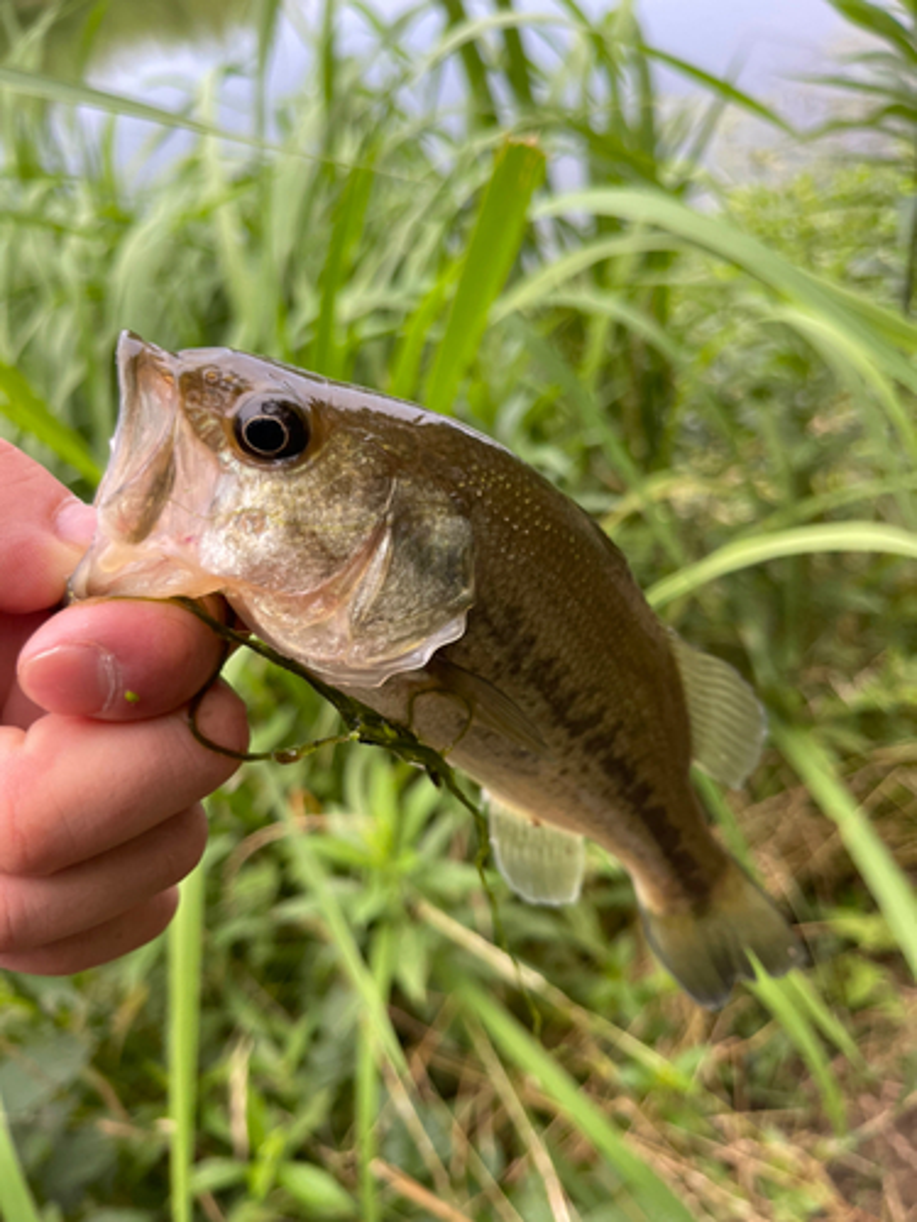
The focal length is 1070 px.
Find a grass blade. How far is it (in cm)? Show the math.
Pixel: (485, 265)
Edge pixels: (436, 409), (529, 140)
Apparent size = √((529 − 436)² + (409 − 140)²) = 285 px
Actual size ≈ 5.5 cm
Distance from the camera = focal length × actual size / apparent size = 1070 × 5.5 / 285 = 20.6 cm
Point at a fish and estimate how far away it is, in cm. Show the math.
Pixel: (446, 626)
Edge pixels: (123, 362), (798, 942)
Apparent size = √((798 − 123)² + (942 − 362)²) = 890 px
Actual size ≈ 12.5 cm
Distance from the camera = focal length × actual size / apparent size = 1070 × 12.5 / 890 = 15.0 cm
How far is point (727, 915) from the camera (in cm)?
20.1
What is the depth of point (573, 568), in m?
0.156
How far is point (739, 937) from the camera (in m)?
0.200
